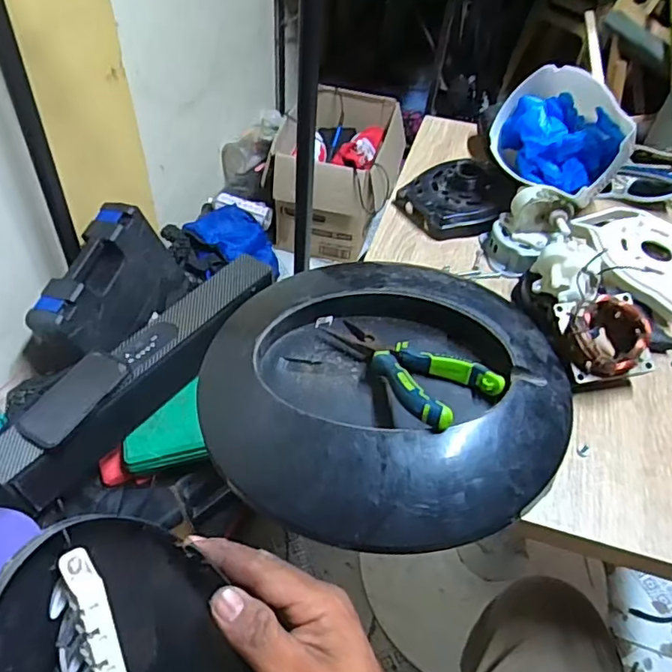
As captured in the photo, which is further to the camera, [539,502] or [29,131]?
[29,131]

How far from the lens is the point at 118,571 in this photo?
1.039 ft

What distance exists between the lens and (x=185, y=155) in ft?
5.074

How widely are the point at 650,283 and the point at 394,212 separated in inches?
11.11

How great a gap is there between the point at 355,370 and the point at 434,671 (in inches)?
30.42

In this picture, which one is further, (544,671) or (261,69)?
(261,69)

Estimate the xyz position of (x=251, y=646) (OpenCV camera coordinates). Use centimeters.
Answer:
(-4.5, 16.5, 29.8)

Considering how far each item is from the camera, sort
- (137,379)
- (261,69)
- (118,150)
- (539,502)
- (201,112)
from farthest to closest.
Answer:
(261,69) → (201,112) → (118,150) → (137,379) → (539,502)

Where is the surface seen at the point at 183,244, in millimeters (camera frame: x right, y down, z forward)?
(-398, -240, 1465)

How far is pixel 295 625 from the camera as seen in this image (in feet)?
1.039

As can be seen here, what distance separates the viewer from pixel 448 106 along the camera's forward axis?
2121 mm

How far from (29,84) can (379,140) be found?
1037 millimetres

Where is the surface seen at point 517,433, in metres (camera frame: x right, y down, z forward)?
(0.135, 0.072, 0.418)

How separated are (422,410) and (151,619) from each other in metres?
0.219

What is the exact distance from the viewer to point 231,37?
4.819 feet

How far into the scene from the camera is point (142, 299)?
3.920 feet

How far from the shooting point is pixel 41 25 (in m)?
0.904

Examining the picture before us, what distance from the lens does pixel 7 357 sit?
1107 mm

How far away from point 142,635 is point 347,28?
245.0 centimetres

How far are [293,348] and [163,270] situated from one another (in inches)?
32.28

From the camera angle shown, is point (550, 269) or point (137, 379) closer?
point (550, 269)

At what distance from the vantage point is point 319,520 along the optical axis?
0.401 metres

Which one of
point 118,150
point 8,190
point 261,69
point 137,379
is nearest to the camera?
point 137,379
